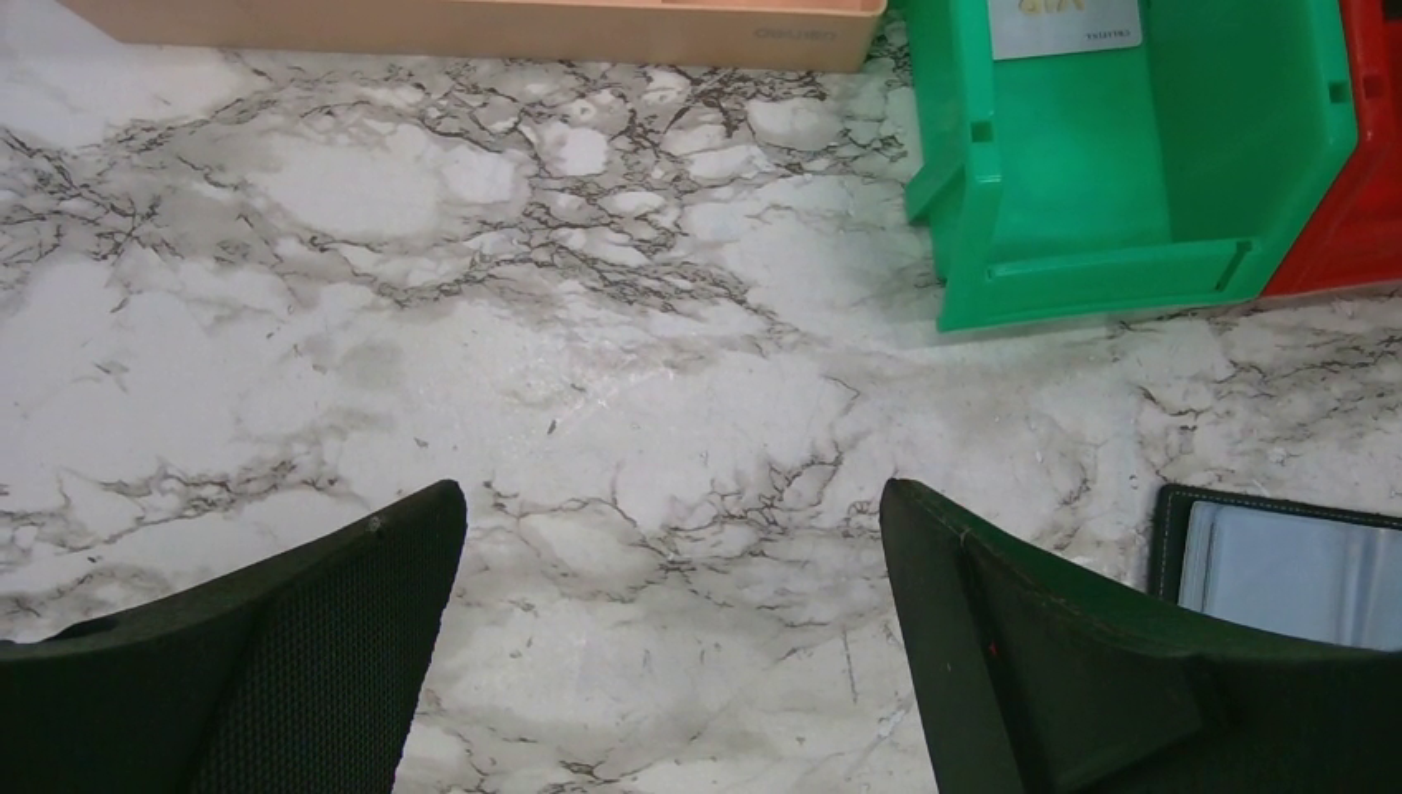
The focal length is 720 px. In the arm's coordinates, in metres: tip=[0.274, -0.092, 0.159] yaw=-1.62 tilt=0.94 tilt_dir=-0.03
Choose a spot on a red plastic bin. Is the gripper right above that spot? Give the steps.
Red plastic bin: at (1346, 255)
Where the gripper would land: (693, 475)
Error right in the image ≈ 0.235 m
Error up in the image ≈ 0.079 m
Image right, in the arm's axes = (cos(yaw), sin(yaw)) = (cos(-1.62), sin(-1.62)) = (-0.049, -0.999)
Image up, in the arm's axes = (-sin(yaw), cos(yaw)) = (0.999, -0.049)
Move = error right * image right + error up * image up = 0.235 * (-0.049, -0.999) + 0.079 * (0.999, -0.049) = (0.067, -0.239) m
Goal = tip + move = (0.274, -0.092) + (0.067, -0.239) = (0.341, -0.331) m
Length of the move = sqrt(0.067^2 + (-0.239)^2) = 0.248 m
Lined up (within 0.02 m)? 0.248 >= 0.02, so no
